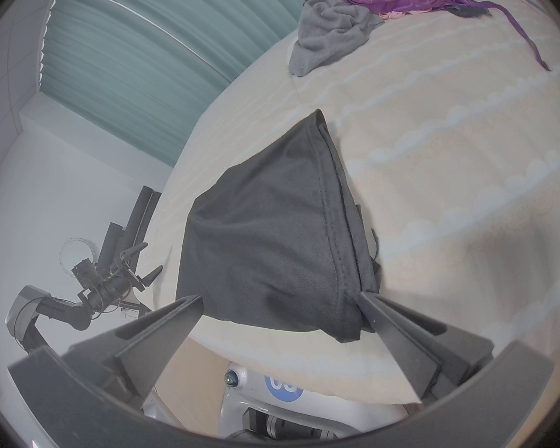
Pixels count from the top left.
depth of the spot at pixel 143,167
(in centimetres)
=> The spot at pixel 143,167 is at a depth of 188.5cm.
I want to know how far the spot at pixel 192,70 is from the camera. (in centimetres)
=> The camera is separated from the spot at pixel 192,70 by 107.2cm.
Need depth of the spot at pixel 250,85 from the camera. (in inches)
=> The spot at pixel 250,85 appears at a camera distance of 21.1in.
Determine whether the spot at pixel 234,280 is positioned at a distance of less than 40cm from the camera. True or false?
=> True.
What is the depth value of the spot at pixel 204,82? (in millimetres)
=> The distance from the camera to the spot at pixel 204,82 is 1195mm.
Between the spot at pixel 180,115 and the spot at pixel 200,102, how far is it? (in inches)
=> The 3D distance between the spot at pixel 200,102 and the spot at pixel 180,115 comes to 12.7in.
